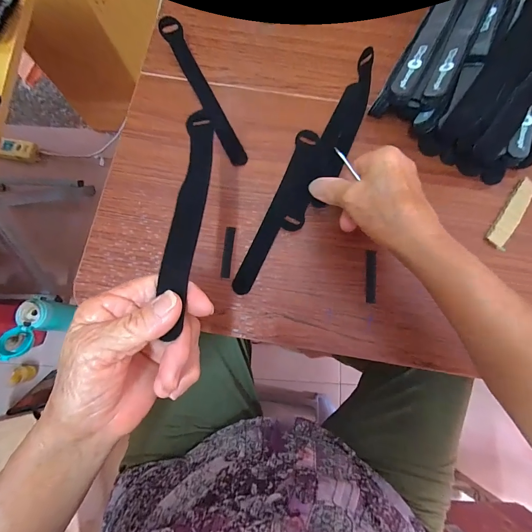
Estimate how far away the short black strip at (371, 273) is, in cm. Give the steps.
Edge pixels: (371, 250), (370, 304)
Actual span ≈ 5.5 cm
Apparent span = √((371 - 370)² + (304 - 250)²) = 54 px
Focal length ≈ 310 px
Distance = focal length · actual span / apparent span = 310 · 5.5 / 54 = 31.6 cm
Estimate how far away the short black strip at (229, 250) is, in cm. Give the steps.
Edge pixels: (231, 226), (224, 278)
Actual span ≈ 5.5 cm
Apparent span = √((231 - 224)² + (278 - 226)²) = 52 px
Distance = focal length · actual span / apparent span = 310 · 5.5 / 52 = 32.8 cm
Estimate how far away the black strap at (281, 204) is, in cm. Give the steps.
Edge pixels: (314, 132), (243, 295)
Actual span ≈ 19.2 cm
Apparent span = √((314 - 243)² + (295 - 132)²) = 178 px
Distance = focal length · actual span / apparent span = 310 · 19.2 / 178 = 33.4 cm
